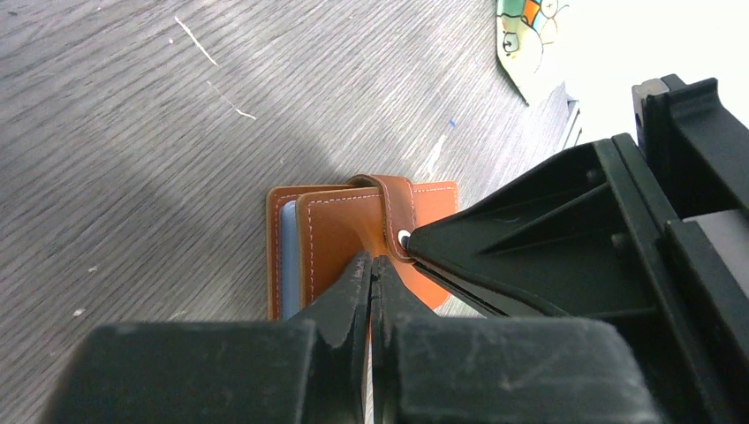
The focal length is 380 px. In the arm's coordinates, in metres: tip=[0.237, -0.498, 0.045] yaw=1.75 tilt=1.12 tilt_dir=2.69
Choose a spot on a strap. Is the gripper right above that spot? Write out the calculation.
Strap: pixel (397, 187)
Spot straight below the gripper: (367, 260)
Offset right in the picture ≈ 0.019 m
Offset up in the picture ≈ 0.028 m
Picture right, in the arm's axes = (cos(yaw), sin(yaw)) = (cos(1.75), sin(1.75)) = (-0.178, 0.984)
Picture up, in the arm's axes = (-sin(yaw), cos(yaw)) = (-0.984, -0.178)
Move = offset right × picture right + offset up × picture up = 0.019 × (-0.178, 0.984) + 0.028 × (-0.984, -0.178) = (-0.031, 0.014) m
Target = tip + move = (0.237, -0.498) + (-0.031, 0.014) = (0.206, -0.484) m
Length of the move = √((-0.031)² + 0.014²) = 0.034 m
Lined up (within 0.02 m)? 0.034 ≥ 0.02, so no
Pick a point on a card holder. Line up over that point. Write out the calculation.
Card holder: pixel (354, 215)
Spot straight below the gripper: (367, 260)
Offset right in the picture ≈ -0.005 m
Offset up in the picture ≈ 0.017 m
Picture right, in the arm's axes = (cos(yaw), sin(yaw)) = (cos(1.75), sin(1.75)) = (-0.178, 0.984)
Picture up, in the arm's axes = (-sin(yaw), cos(yaw)) = (-0.984, -0.178)
Move = offset right × picture right + offset up × picture up = -0.005 × (-0.178, 0.984) + 0.017 × (-0.984, -0.178) = (-0.016, -0.008) m
Target = tip + move = (0.237, -0.498) + (-0.016, -0.008) = (0.221, -0.506) m
Length of the move = √((-0.016)² + (-0.008)²) = 0.018 m
Lined up before the move (within 0.02 m)? 0.018 < 0.02, so yes
